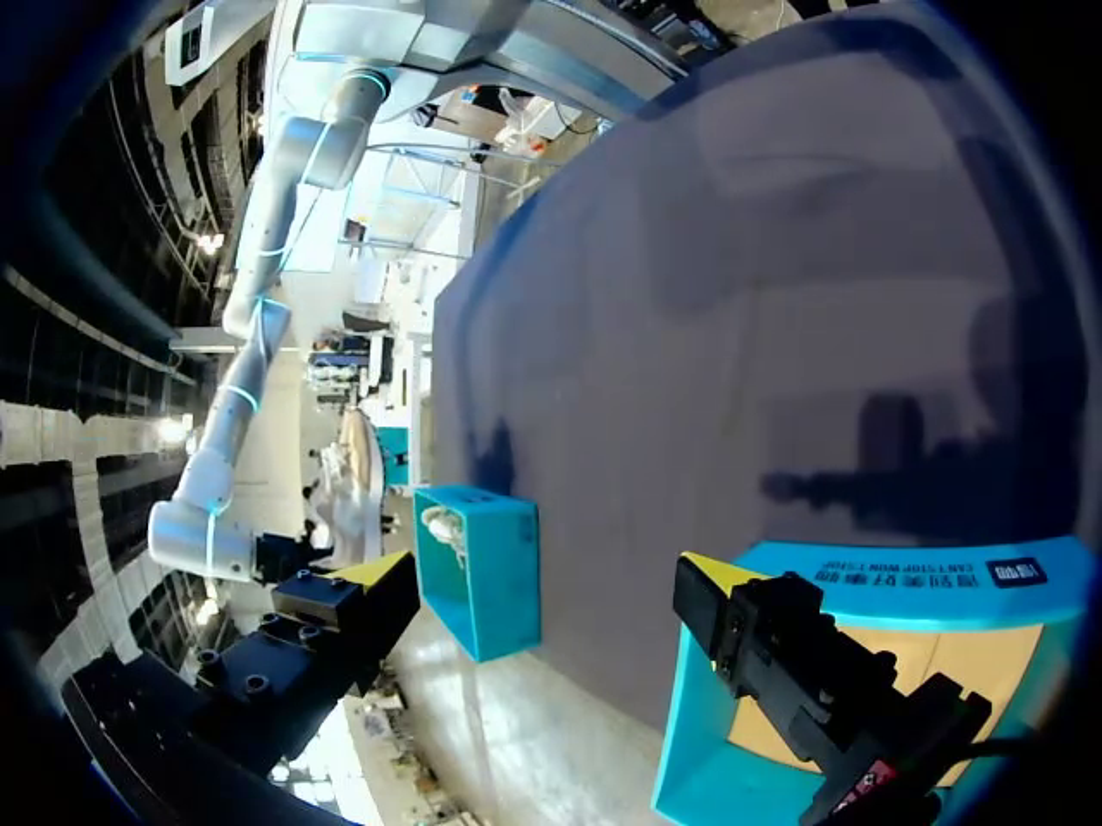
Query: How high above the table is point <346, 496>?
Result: It's 328 millimetres up.
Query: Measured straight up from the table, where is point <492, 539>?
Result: Its height is 91 millimetres.
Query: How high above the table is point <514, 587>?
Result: It's 54 millimetres up.
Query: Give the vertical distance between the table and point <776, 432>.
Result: Its height is 0 millimetres.
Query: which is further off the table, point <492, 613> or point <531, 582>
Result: It's point <492, 613>.
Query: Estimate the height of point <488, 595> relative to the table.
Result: Its height is 107 millimetres.
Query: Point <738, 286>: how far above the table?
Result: Its height is 0 millimetres.
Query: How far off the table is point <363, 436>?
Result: It's 295 millimetres up.
